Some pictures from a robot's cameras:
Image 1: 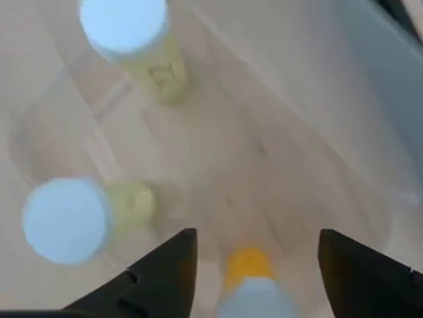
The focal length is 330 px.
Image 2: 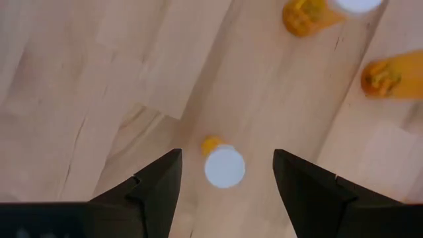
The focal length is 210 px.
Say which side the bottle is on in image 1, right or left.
Left
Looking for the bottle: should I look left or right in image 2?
Right
